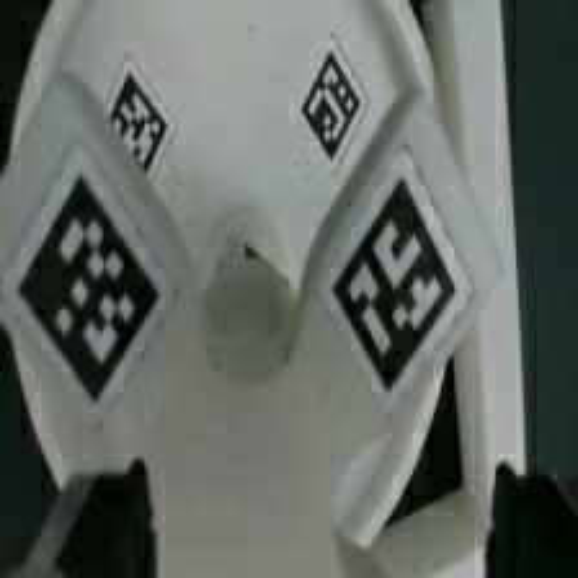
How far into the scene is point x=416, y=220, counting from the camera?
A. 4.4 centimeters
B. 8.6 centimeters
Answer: B
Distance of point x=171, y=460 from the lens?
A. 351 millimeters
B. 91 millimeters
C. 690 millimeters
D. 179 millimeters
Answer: B
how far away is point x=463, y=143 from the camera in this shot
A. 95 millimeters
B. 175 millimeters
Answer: B
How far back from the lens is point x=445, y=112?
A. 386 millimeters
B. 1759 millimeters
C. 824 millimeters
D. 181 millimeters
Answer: D
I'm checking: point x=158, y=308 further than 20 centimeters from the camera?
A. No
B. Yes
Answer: A
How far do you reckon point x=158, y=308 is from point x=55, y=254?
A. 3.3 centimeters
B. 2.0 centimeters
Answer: B
